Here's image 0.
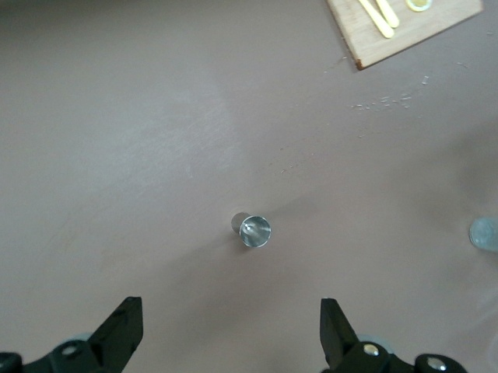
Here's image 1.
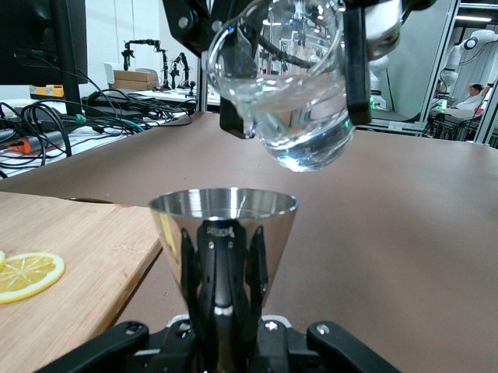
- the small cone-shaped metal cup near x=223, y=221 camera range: 84 mm
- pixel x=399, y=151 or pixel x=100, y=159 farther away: pixel x=399, y=151
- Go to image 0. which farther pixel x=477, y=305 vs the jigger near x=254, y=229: pixel x=477, y=305
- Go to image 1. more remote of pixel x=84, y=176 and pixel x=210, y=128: pixel x=210, y=128
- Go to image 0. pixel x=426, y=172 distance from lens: 640 mm
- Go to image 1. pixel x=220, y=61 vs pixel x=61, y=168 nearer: pixel x=220, y=61
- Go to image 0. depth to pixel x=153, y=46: 528 mm
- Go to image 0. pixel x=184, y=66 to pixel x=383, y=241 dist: 520 mm
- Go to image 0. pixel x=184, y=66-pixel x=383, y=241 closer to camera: pixel x=184, y=66
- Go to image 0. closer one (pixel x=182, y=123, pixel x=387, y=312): pixel x=182, y=123
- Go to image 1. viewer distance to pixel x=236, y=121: 199 mm
